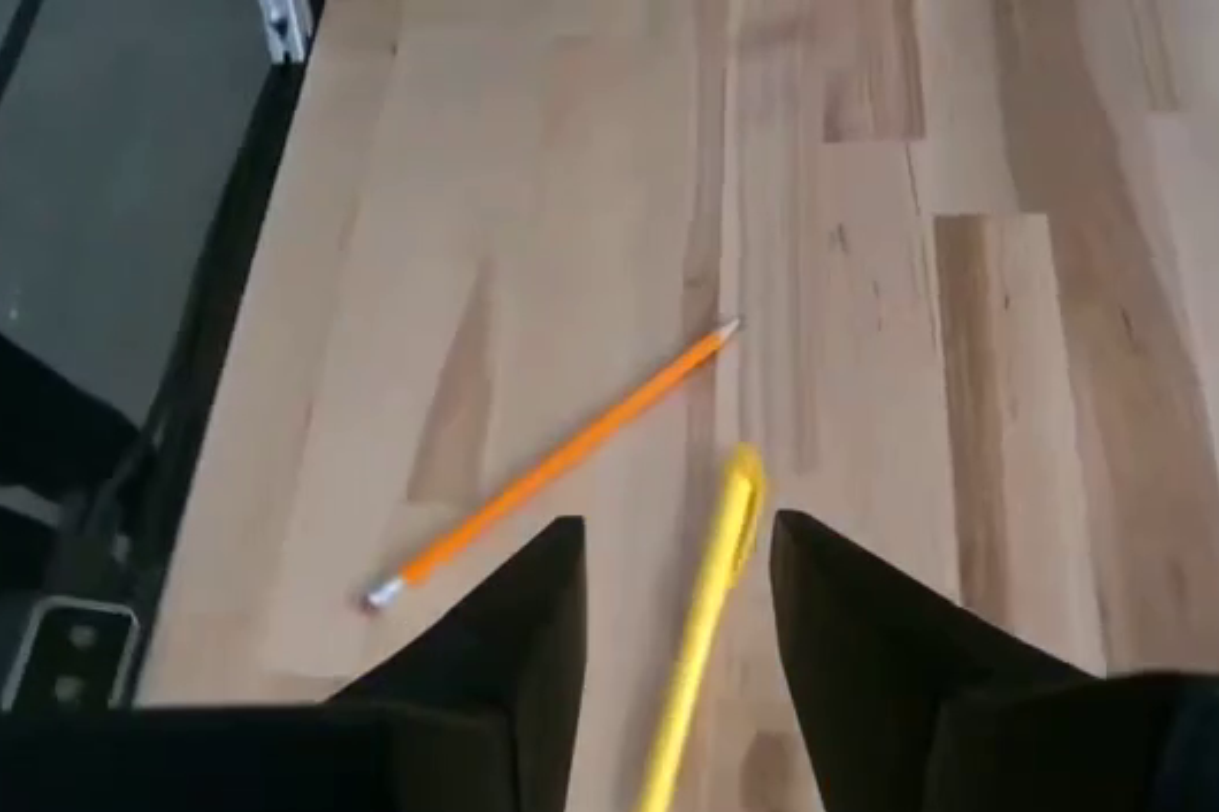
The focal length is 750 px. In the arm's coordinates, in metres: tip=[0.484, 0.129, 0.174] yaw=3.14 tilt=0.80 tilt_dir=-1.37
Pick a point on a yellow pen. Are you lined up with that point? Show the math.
Yellow pen: at (704, 619)
Going straight down, the gripper lands at: (734, 663)
Gap right in the picture ≈ -0.009 m
Gap up in the picture ≈ 0.014 m
Picture right, in the arm's axes = (cos(yaw), sin(yaw)) = (cos(3.14), sin(3.14)) = (-1.000, 0.002)
Picture up, in the arm's axes = (-sin(yaw), cos(yaw)) = (-0.002, -1.000)
Move = gap right × picture right + gap up × picture up = -0.009 × (-1.000, 0.002) + 0.014 × (-0.002, -1.000) = (0.009, -0.014) m
Goal = tip + move = (0.484, 0.129) + (0.009, -0.014) = (0.493, 0.115) m
Length of the move = √(0.009² + (-0.014)²) = 0.017 m
Lined up (within 0.02 m)? 0.017 < 0.02, so yes
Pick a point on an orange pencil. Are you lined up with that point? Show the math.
Orange pencil: at (543, 470)
Going straight down, the gripper lands at: (734, 663)
Gap right in the picture ≈ -0.069 m
Gap up in the picture ≈ 0.074 m
Picture right, in the arm's axes = (cos(yaw), sin(yaw)) = (cos(3.14), sin(3.14)) = (-1.000, 0.002)
Picture up, in the arm's axes = (-sin(yaw), cos(yaw)) = (-0.002, -1.000)
Move = gap right × picture right + gap up × picture up = -0.069 × (-1.000, 0.002) + 0.074 × (-0.002, -1.000) = (0.069, -0.074) m
Goal = tip + move = (0.484, 0.129) + (0.069, -0.074) = (0.553, 0.055) m
Length of the move = √(0.069² + (-0.074)²) = 0.101 m
Lined up (within 0.02 m)? 0.101 ≥ 0.02, so no
